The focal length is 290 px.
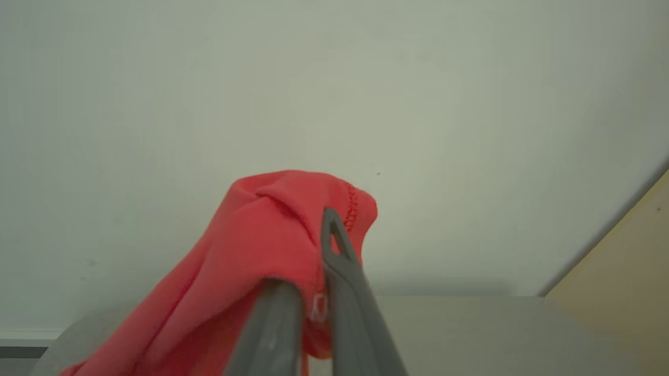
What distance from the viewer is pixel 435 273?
0.646m

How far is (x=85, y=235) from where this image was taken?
0.396 meters

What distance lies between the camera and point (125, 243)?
420 mm

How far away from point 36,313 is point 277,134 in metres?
0.520

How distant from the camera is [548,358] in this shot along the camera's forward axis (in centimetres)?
41.6

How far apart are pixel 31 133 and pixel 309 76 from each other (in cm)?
33.2

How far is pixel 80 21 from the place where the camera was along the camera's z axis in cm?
27.9

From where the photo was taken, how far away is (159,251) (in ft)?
1.450

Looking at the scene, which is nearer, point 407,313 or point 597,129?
point 407,313

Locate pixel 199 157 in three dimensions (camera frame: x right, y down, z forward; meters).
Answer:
(-0.178, -0.041, 0.382)

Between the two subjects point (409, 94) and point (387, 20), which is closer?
point (387, 20)

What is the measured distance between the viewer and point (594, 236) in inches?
28.71

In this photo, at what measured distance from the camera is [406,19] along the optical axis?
1.148 feet

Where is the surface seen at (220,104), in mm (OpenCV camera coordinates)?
(-138, -101, 354)

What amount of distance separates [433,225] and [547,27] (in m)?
0.342

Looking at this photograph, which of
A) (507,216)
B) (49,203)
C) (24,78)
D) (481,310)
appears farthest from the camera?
(507,216)

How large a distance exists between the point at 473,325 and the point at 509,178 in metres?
0.272

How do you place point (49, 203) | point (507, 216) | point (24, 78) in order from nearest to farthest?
1. point (24, 78)
2. point (49, 203)
3. point (507, 216)

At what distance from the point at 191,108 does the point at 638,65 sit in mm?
671

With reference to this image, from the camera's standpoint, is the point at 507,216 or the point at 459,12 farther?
the point at 507,216

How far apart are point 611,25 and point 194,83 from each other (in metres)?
0.567

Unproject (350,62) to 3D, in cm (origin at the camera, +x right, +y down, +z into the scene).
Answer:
(1.9, -15.3, 36.4)

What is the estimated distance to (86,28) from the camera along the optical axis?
0.930 ft
